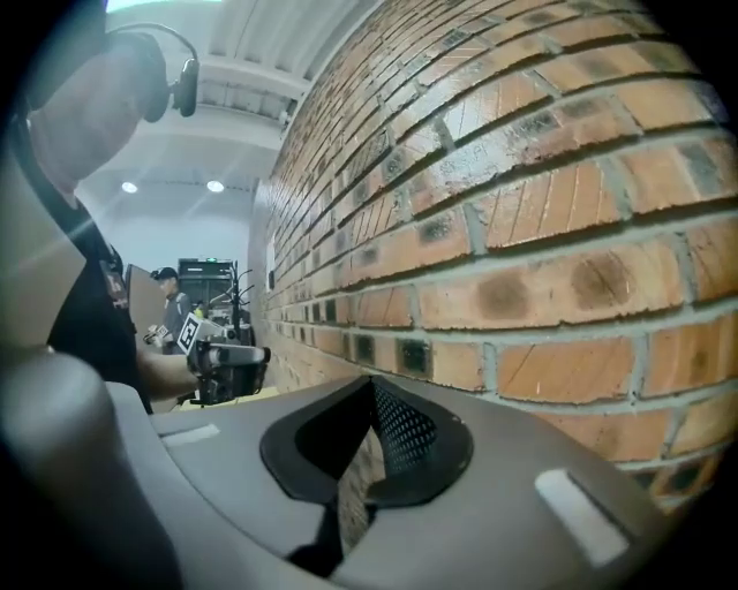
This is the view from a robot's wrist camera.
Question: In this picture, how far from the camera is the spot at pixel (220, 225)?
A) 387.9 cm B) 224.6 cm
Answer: A

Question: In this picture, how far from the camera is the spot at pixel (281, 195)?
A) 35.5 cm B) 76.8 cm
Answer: B

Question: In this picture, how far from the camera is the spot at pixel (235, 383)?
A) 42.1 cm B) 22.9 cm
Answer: B

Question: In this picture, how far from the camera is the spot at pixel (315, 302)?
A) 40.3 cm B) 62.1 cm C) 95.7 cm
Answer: A

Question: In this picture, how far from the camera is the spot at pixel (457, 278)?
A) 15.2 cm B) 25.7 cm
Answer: A

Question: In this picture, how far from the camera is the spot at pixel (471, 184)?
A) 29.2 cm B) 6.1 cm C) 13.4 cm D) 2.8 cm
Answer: C

